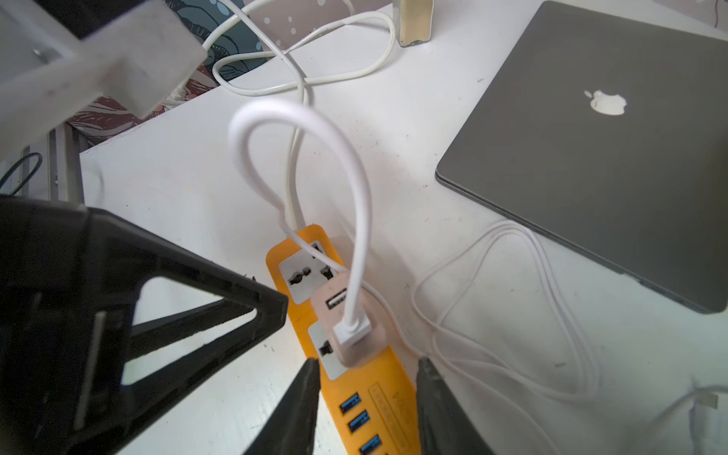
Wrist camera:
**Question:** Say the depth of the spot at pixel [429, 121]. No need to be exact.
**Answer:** roughly 273 mm

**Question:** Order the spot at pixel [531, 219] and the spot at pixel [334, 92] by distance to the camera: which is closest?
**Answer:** the spot at pixel [531, 219]

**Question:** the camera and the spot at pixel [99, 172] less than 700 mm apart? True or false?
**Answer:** true

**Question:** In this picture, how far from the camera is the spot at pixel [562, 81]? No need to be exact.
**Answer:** roughly 267 mm

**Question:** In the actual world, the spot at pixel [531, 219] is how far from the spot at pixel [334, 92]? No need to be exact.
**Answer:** roughly 242 mm

